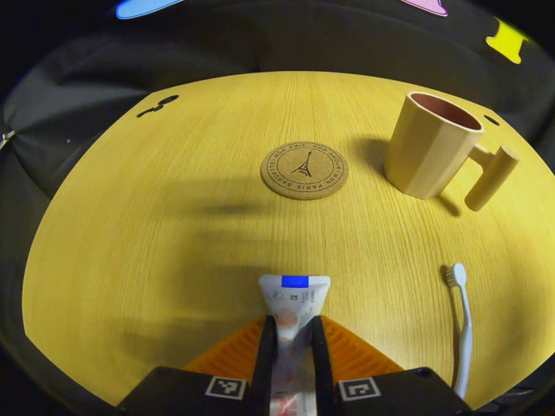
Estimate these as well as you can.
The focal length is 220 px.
> A box must be placed so both the white toothpaste tube seen at x=294, y=293 and the beige cup seen at x=438, y=131 are to its left in the image. Which one should it sit just beside, the beige cup seen at x=438, y=131 or the white toothpaste tube seen at x=294, y=293?
The beige cup.
> When the wrist drifts left in the image from above the beige cup seen at x=438, y=131, is it going away from or toward the white toothpaste tube seen at x=294, y=293?
Toward.
> Suppose a camera move to centre the white toothbrush seen at x=457, y=276 is too small. Which side of centre will the white toothbrush seen at x=457, y=276 still be on, left or right?
Right.
> After the wrist spins the camera 360 degrees about its viewing axis, where does the white toothbrush seen at x=457, y=276 appear, right or left?
Right.
> With y measured downward from the top of the image, whose center has the lower y number, the beige cup seen at x=438, y=131 or the white toothbrush seen at x=457, y=276?
The beige cup.
